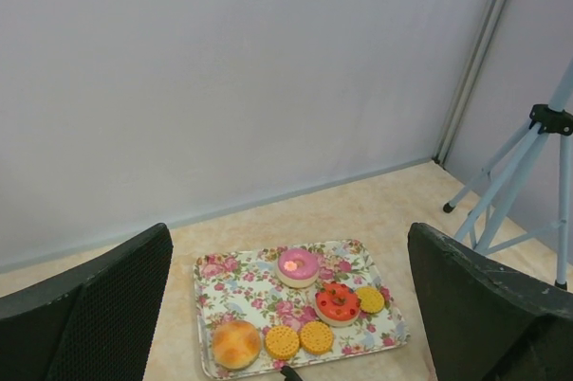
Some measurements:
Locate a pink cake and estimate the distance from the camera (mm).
(x=297, y=265), 652 mm
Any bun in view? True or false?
True.
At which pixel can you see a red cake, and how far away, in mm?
(x=337, y=301), 604 mm
